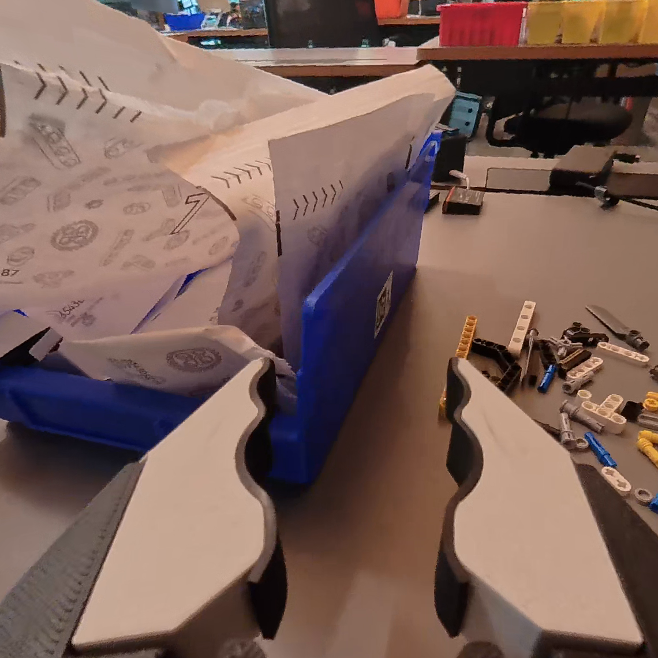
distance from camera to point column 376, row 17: 137 inches.
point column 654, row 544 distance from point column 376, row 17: 157 inches.
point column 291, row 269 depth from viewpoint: 8 inches.
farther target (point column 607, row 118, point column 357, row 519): Point column 607, row 118.
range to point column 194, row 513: 3 inches.
